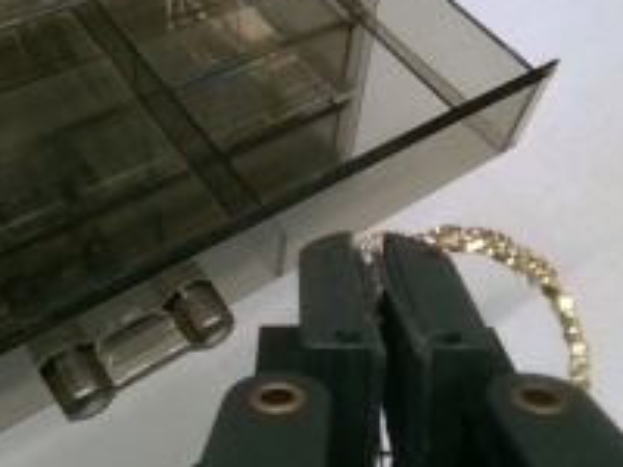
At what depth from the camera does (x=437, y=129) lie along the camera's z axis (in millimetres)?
146

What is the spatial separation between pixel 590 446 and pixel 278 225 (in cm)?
8.1

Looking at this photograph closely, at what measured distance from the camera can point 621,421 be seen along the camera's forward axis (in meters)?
0.214

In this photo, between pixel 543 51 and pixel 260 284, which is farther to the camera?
pixel 543 51

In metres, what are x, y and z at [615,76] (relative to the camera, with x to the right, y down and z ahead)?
(0.141, -0.073, 0.318)

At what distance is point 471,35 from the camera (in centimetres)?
17.1

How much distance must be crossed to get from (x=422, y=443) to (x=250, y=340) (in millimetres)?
143

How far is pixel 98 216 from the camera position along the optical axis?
202mm

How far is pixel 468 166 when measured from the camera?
6.92 inches

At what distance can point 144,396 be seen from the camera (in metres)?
0.204

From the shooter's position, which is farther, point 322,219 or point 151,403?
point 151,403

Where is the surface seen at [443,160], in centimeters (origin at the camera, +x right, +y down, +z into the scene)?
(3.1, -1.7, 16.0)

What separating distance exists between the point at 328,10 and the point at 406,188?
0.072 meters

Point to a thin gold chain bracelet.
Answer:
(537, 272)

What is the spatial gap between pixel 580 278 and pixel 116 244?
0.164 m

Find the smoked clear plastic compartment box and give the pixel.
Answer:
(107, 113)

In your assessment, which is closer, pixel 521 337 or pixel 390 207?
pixel 390 207

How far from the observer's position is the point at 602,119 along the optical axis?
300mm

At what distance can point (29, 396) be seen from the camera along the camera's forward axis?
0.403 ft
